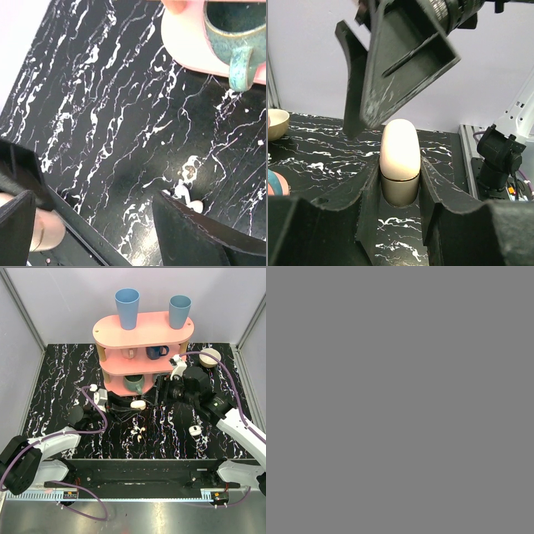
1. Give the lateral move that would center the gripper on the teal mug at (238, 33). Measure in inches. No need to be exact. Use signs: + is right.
+6
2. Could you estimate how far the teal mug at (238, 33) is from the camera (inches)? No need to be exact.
11
